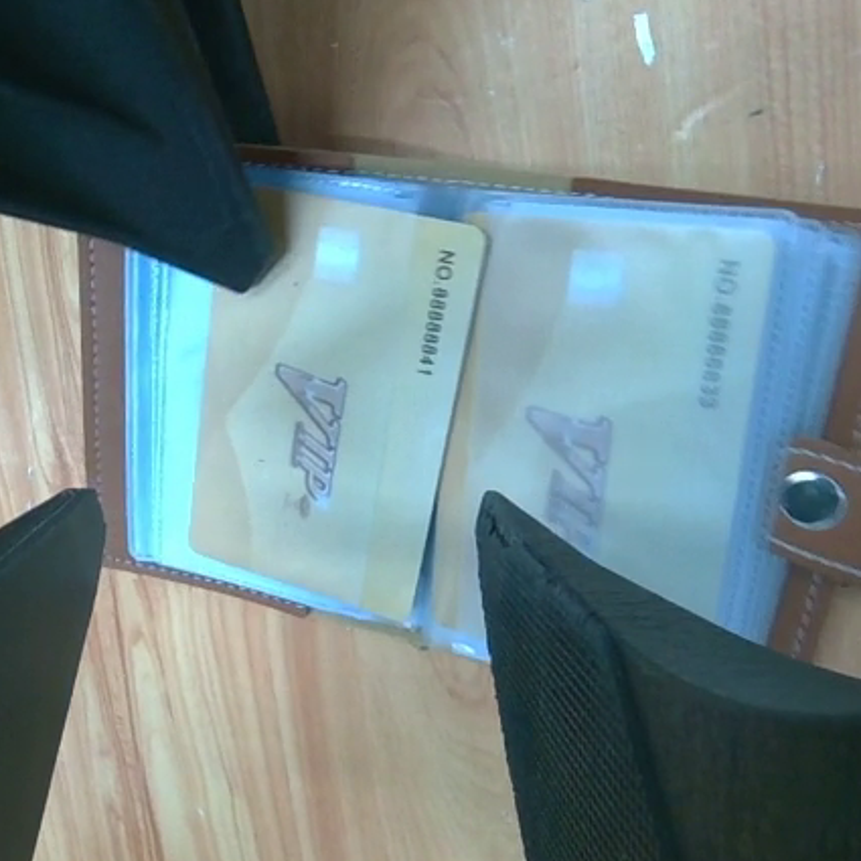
length the gold credit card located at (x=337, y=345) please
Give it in m. Approx. 0.083 metres
open gripper how much for the gold credit card located at (x=337, y=345) (m)? Approx. 0.053 metres
Tell me which of the gold credit card located at (x=337, y=345) and the card holder located at (x=837, y=349) sits nearer to the lens. The card holder
